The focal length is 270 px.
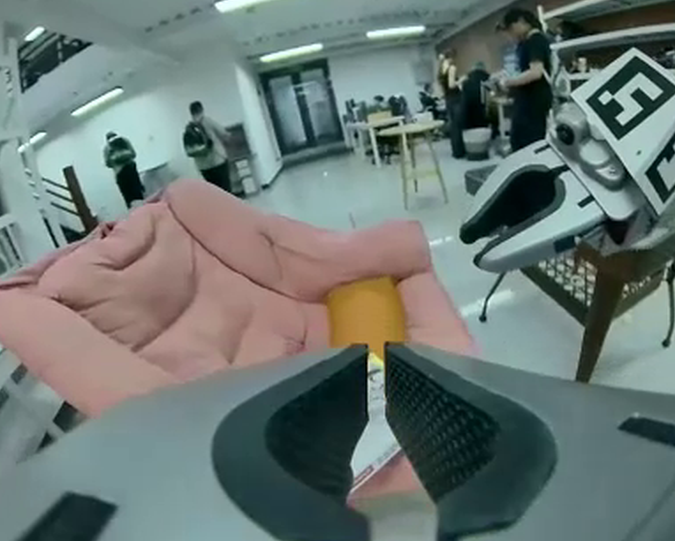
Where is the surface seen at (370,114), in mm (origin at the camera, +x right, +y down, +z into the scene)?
(450, -2369, 3591)

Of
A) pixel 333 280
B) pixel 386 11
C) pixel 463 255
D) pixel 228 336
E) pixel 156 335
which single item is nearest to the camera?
pixel 156 335

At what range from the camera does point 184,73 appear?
3.518 m

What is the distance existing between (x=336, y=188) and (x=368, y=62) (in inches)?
134.26

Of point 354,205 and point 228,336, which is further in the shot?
point 354,205

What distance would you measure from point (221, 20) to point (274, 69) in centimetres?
197.8

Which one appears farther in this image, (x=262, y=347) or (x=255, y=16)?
(x=255, y=16)

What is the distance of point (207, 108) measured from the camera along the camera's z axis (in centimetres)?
389.3

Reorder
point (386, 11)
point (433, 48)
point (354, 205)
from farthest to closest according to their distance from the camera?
point (433, 48) > point (386, 11) > point (354, 205)

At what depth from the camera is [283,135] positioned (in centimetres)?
521.1

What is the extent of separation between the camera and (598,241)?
14.3 centimetres

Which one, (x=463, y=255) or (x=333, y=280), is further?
(x=463, y=255)

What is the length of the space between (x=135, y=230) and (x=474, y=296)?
134.9 centimetres

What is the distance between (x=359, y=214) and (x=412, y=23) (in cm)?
458.9

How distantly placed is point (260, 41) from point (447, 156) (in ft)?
13.924

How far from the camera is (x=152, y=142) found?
3.974 meters

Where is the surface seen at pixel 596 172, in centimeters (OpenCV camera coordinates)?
(17.1, -5.7, 12.0)

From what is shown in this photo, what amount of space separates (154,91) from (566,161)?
18.358 ft

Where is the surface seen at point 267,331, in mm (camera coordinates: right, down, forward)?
(-165, 146, 651)

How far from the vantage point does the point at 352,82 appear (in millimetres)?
4732

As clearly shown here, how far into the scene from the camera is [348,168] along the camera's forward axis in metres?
4.405

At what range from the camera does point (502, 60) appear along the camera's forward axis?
3147 millimetres

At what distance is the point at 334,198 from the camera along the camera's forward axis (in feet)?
10.325
